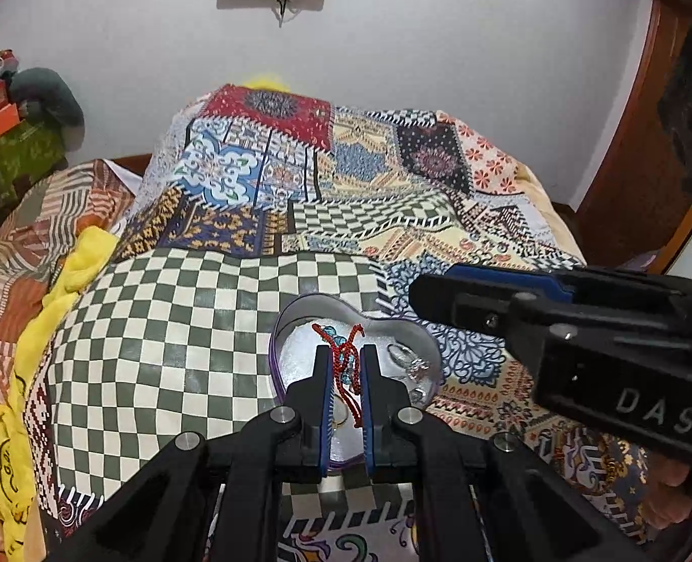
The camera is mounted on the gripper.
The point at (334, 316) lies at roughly 19.5 centimetres from the camera.
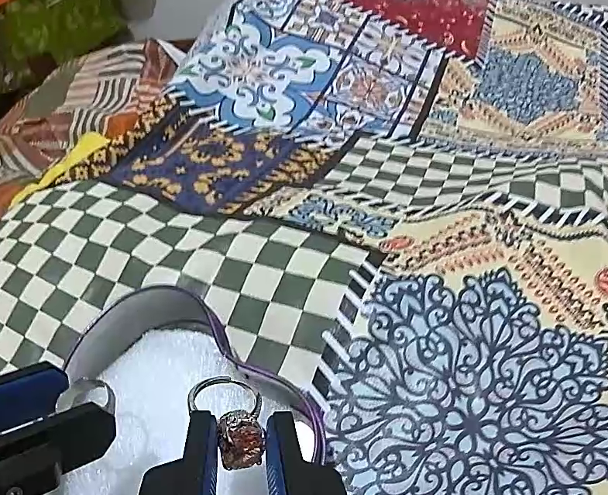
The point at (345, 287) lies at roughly 19.4 centimetres from the camera.
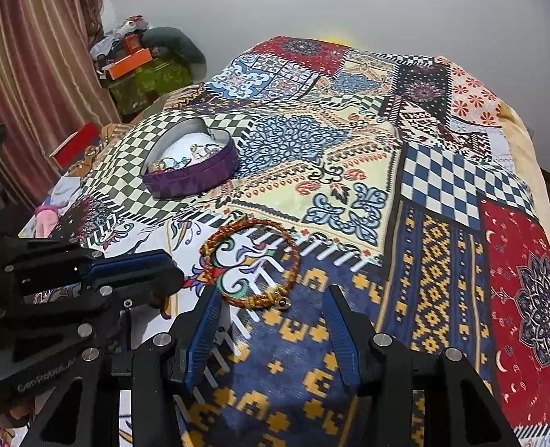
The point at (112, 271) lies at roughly 11.8 centimetres from the camera.
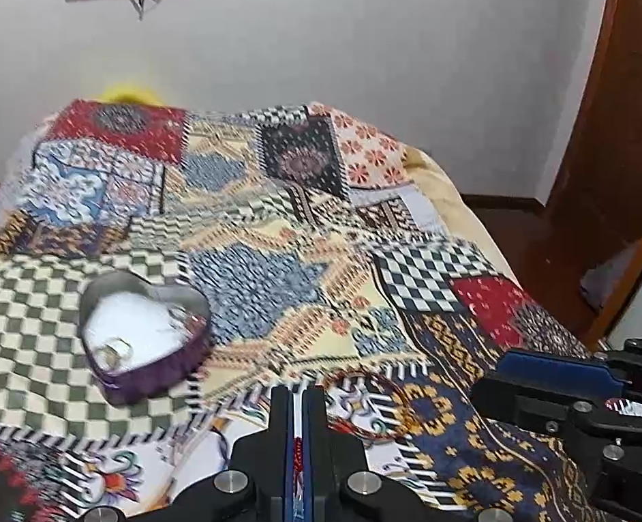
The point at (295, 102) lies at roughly 150.7 centimetres from the camera.
